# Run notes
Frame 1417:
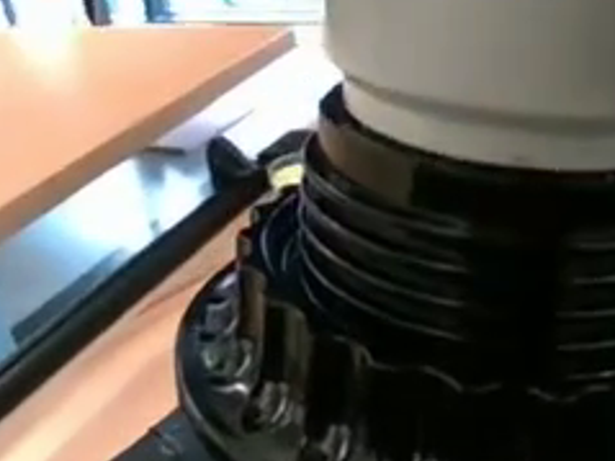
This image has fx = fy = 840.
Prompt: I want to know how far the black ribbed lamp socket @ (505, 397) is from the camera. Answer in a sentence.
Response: The camera is 2.4 inches from the black ribbed lamp socket @ (505, 397).

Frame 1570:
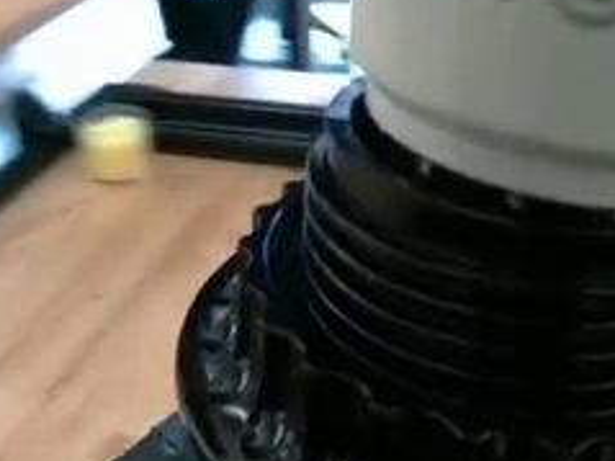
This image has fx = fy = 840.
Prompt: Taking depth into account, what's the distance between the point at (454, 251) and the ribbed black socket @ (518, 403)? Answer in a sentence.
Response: It comes to 0.5 inches.

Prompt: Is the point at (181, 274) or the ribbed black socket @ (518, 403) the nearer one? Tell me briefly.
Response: Closer: the ribbed black socket @ (518, 403)

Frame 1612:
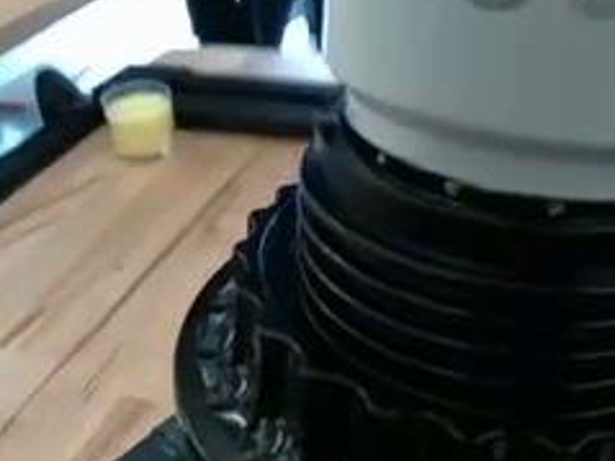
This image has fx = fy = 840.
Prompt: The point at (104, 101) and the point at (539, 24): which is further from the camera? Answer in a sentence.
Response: The point at (104, 101) lies farther out.

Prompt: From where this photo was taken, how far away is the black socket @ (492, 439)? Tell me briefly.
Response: Around 2.3 inches.

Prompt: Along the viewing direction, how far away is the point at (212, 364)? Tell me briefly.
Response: Approximately 2.9 inches.

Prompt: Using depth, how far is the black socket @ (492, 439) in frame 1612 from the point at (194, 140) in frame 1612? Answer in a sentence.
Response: That's roughly 24.5 inches.

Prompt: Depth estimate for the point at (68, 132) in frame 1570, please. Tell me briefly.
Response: 27.6 inches, roughly.

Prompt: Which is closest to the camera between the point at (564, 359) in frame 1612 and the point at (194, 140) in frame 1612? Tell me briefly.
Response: Closer: the point at (564, 359) in frame 1612

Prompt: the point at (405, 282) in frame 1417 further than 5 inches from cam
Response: Nope

